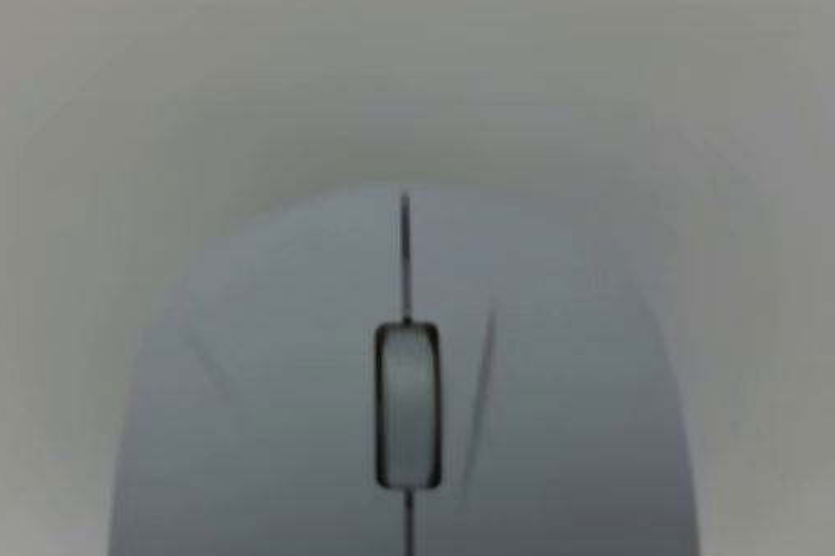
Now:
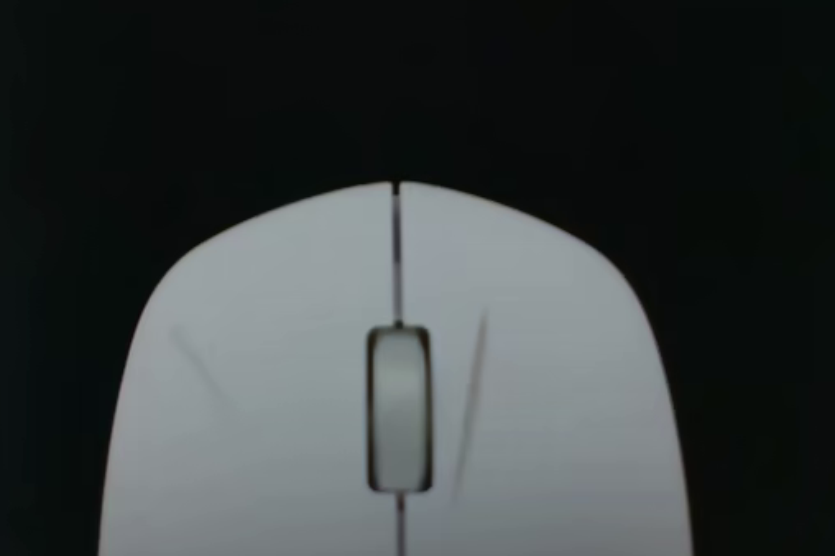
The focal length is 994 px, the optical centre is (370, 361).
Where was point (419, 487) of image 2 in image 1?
moved
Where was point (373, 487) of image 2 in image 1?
moved
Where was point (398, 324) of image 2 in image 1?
moved
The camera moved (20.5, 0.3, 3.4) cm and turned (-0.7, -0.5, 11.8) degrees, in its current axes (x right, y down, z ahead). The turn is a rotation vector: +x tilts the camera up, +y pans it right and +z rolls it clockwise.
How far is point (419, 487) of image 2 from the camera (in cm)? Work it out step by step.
Same point in image 1: it moved, so can't triangulate
Depth by eye ≈ 9.7 cm
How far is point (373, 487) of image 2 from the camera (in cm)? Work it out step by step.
Same point in image 1: it moved, so can't triangulate
Depth by eye ≈ 9.7 cm
